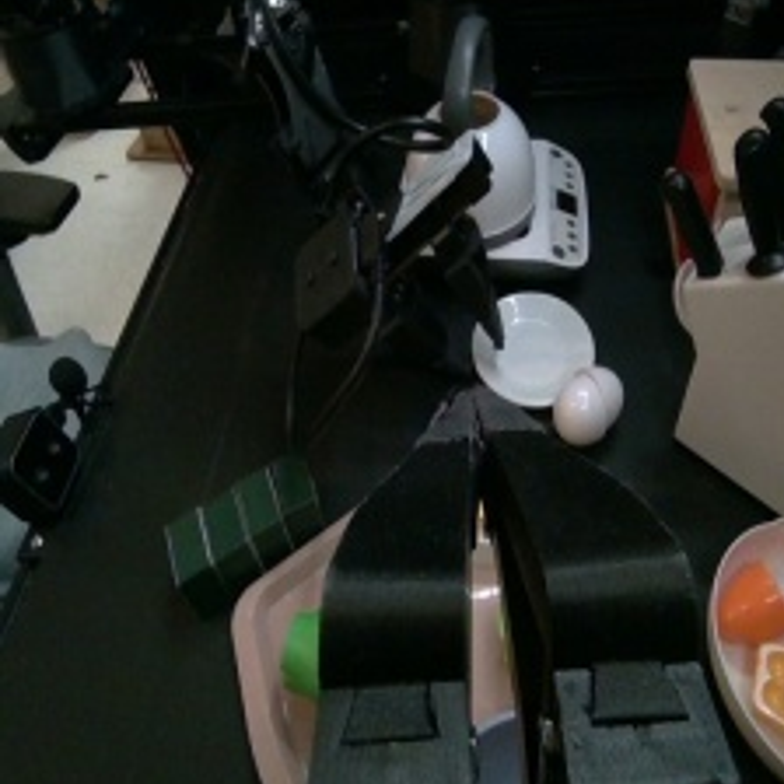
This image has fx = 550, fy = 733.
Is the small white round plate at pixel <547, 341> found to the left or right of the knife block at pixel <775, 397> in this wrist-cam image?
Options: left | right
left
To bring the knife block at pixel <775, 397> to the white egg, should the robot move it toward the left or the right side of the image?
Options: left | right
left
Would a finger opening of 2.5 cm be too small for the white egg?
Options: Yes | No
Yes
